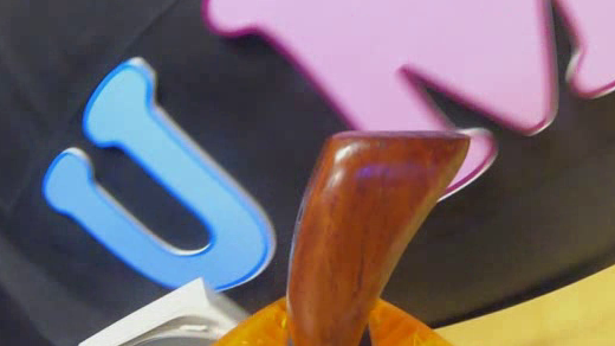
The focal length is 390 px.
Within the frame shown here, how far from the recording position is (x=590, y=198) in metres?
0.371

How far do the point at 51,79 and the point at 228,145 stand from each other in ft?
0.668

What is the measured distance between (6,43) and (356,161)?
15.21 inches

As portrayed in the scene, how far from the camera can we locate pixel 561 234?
414 mm

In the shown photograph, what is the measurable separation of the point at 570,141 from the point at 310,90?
0.278 metres

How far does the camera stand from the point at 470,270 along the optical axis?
44.8cm

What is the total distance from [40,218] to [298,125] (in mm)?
502

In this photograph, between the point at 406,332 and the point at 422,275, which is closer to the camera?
the point at 406,332

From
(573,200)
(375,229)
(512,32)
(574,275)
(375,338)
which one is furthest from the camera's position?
(574,275)

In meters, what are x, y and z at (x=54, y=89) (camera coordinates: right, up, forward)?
(-0.264, 0.089, 0.321)

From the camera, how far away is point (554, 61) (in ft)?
0.913

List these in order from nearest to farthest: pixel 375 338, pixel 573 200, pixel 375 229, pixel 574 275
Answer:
pixel 375 229 → pixel 375 338 → pixel 573 200 → pixel 574 275

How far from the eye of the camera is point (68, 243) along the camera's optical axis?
547mm

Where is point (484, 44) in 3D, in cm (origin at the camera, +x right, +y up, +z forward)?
(15.3, 12.2, 28.3)

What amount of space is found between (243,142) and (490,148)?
9.72 inches

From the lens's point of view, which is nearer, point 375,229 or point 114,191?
point 375,229

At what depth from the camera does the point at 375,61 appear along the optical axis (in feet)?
1.006

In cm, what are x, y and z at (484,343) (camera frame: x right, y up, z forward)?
(29.1, -33.4, 53.1)

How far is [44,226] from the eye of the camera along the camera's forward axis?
21.16 inches

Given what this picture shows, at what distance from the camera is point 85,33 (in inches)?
10.78

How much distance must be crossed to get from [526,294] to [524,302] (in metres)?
0.048

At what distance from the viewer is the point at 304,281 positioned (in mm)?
88

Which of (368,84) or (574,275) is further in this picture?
(574,275)
